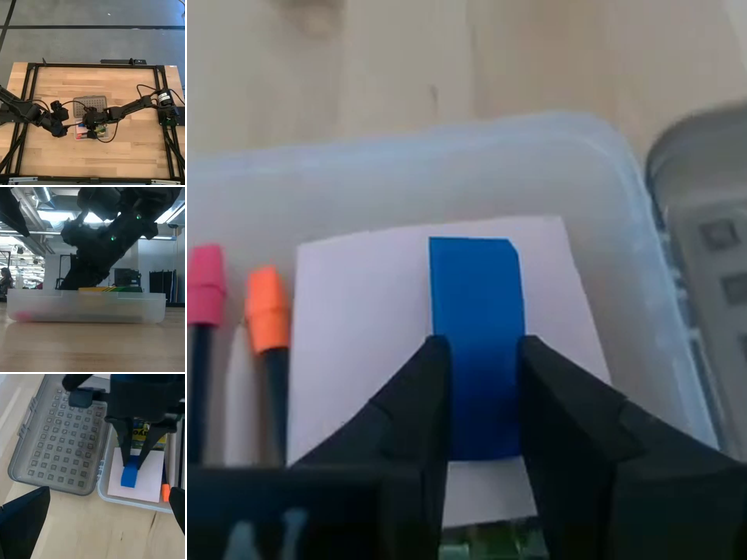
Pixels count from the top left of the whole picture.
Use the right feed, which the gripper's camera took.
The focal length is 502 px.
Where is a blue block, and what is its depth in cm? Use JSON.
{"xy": [475, 336], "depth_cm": 9.8}
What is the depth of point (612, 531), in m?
0.06
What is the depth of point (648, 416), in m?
0.07
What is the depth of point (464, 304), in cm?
10.1
